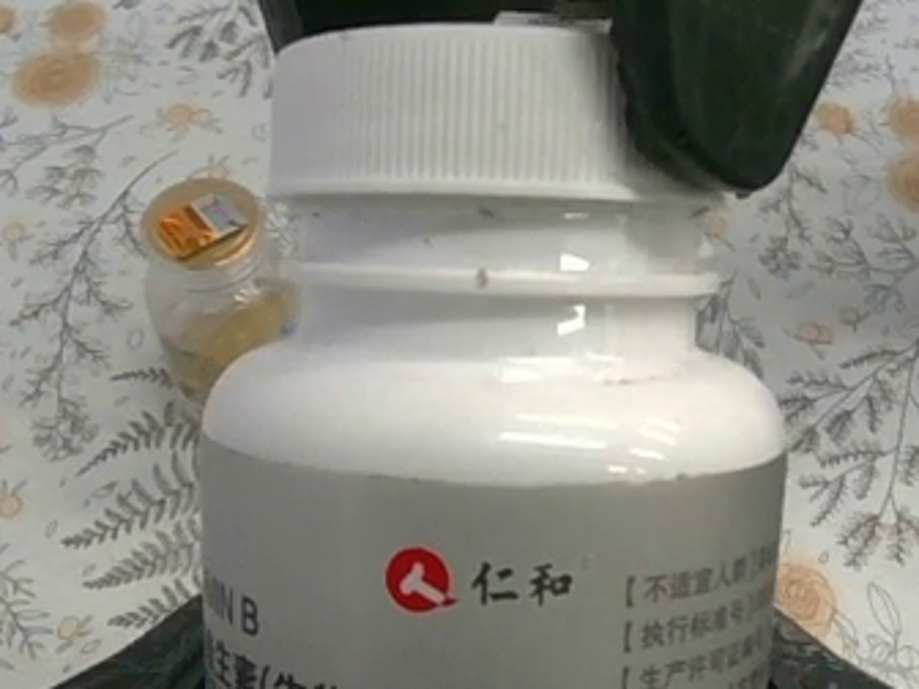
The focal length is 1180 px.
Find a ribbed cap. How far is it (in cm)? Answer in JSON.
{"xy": [419, 110], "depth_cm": 8.5}
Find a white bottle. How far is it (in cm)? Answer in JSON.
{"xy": [490, 466], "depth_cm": 8.2}
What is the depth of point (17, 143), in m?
0.526
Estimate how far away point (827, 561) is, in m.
0.424
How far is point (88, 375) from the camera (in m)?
0.458
